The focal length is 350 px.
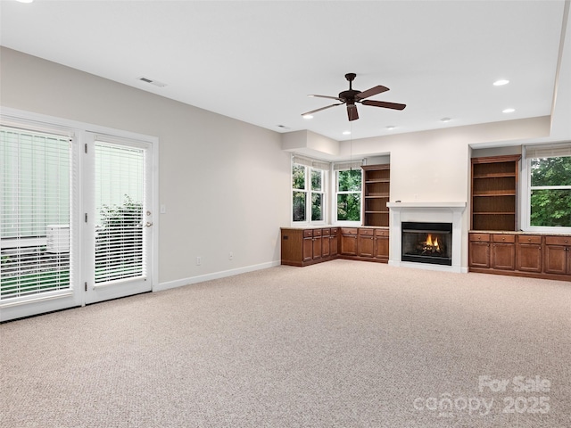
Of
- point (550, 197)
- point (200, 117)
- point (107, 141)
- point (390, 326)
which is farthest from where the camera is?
point (550, 197)

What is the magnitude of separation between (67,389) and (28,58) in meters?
3.37

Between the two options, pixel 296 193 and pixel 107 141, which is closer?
pixel 107 141

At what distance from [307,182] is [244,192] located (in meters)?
2.33

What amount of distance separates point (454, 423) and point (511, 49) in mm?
3474

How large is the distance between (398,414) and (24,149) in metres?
4.20

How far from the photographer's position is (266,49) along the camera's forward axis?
356cm

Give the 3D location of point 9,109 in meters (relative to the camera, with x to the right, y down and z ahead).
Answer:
(-2.79, -1.06, 3.53)

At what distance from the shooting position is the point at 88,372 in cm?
248

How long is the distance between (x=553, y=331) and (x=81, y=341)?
14.5ft

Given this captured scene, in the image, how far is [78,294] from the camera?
4117 mm

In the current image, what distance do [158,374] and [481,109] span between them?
5782mm

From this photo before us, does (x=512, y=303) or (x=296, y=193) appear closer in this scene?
(x=512, y=303)

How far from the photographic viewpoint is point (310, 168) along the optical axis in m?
8.44

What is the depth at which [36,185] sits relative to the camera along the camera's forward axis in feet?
12.3

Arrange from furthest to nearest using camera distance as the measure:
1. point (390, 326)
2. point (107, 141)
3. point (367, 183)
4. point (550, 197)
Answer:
point (367, 183) > point (550, 197) > point (107, 141) > point (390, 326)

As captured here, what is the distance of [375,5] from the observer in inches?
109

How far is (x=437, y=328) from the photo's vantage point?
344 centimetres

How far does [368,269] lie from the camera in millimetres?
6863

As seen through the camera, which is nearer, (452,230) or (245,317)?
(245,317)

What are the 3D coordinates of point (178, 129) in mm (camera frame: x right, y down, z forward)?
(-1598, -1264, 5238)

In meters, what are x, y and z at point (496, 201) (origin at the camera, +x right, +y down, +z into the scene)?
(4.23, -0.24, 7.00)

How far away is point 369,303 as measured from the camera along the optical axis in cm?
436
